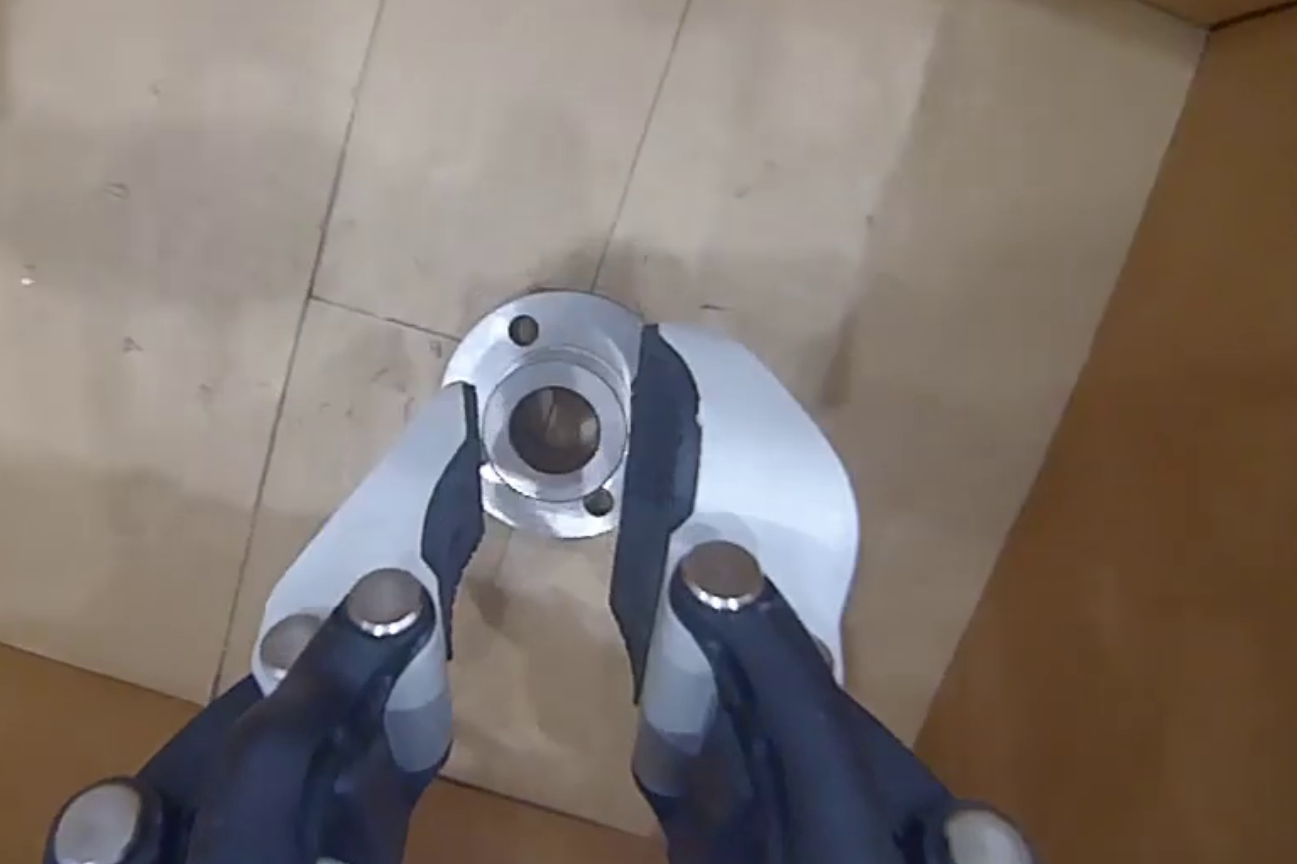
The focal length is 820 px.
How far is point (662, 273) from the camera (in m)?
0.18
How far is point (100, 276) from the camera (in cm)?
18.6
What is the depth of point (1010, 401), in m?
0.18
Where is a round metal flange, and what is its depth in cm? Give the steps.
Pixel: (548, 366)
Edge pixels: (522, 530), (550, 291)
Span in pixels = √((550 - 522)² + (530 - 291)²) = 241 px
Actual span ≈ 5.4 cm
Distance from the camera = focal length · actual span / span in pixels = 820 · 5.4 / 241 = 18.4 cm
